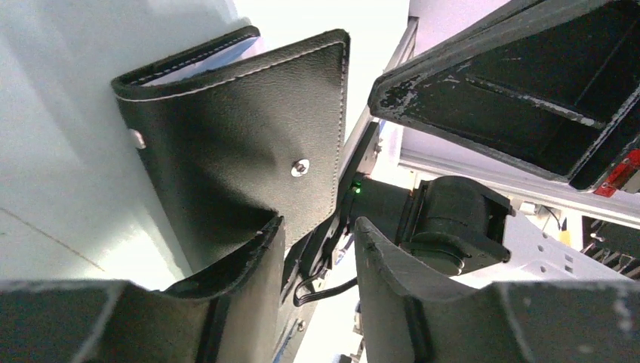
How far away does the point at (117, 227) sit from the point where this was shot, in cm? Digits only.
10.5

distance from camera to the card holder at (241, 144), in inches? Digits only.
4.3

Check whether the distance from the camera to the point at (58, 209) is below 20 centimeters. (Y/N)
Y

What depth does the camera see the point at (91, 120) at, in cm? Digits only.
8.8

